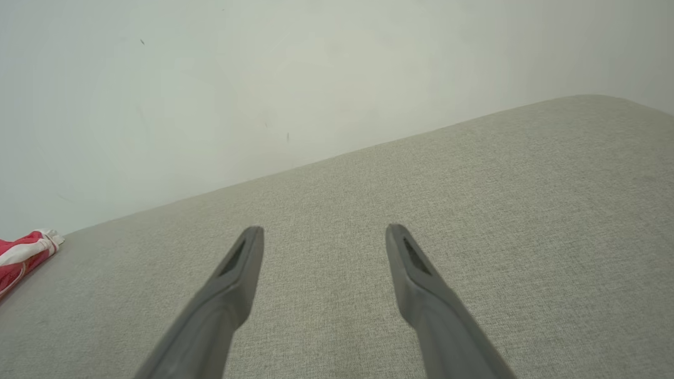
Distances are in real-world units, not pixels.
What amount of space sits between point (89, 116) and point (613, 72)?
1.02 metres

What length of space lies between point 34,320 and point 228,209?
24.6cm

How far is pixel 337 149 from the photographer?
25.53 inches

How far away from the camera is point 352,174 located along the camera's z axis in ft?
1.26

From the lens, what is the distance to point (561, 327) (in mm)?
162

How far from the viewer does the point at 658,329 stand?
14.5 centimetres

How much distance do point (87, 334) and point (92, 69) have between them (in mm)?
541

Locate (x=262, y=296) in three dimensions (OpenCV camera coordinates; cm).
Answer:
(-6.2, 8.9, 24.3)

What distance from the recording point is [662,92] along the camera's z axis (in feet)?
1.90

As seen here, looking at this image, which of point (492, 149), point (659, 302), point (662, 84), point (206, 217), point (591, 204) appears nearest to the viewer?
point (659, 302)

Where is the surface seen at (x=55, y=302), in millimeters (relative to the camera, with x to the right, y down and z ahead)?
(-327, 129, 325)

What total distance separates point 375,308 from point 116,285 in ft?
0.94

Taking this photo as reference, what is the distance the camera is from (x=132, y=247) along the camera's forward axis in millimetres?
381

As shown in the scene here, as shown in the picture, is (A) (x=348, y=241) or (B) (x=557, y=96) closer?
(A) (x=348, y=241)

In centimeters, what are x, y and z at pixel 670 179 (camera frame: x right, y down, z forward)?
(26.5, -0.9, 23.2)

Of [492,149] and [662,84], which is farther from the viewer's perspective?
[662,84]

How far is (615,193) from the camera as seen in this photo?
234 mm

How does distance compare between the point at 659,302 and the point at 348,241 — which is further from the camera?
the point at 348,241

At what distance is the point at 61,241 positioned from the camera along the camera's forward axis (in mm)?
505

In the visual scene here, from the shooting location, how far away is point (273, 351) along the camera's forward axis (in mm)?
200

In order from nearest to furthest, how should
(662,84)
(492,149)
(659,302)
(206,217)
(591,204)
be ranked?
(659,302) → (591,204) → (492,149) → (206,217) → (662,84)

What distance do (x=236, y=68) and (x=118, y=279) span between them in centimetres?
41.9

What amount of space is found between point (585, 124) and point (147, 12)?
2.232ft
